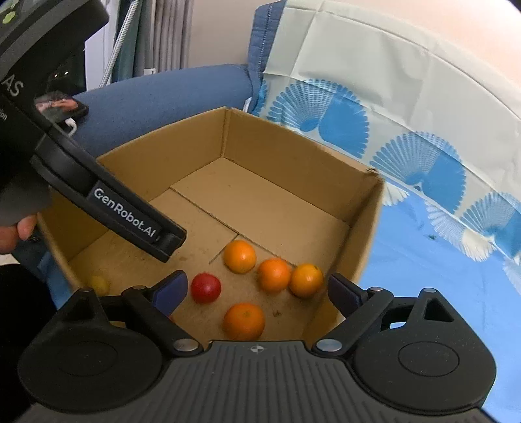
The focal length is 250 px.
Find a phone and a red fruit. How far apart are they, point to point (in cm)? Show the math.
Phone: pixel (62, 106), depth: about 23.4 cm
Red fruit: pixel (205, 287), depth: about 23.0 cm
Gap across the image: about 32.2 cm
Depth gap = 23.4 - 23.0 = 0.4 cm
Total distance = sqrt(gap across the image^2 + depth gap^2) = sqrt(32.2^2 + 0.4^2) = 32.2 cm
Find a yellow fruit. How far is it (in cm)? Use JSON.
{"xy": [99, 284], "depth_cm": 20.2}
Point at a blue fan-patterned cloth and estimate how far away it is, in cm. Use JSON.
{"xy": [423, 266], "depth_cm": 36.0}
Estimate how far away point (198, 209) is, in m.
0.34
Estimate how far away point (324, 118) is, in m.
0.56
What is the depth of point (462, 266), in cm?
36.9
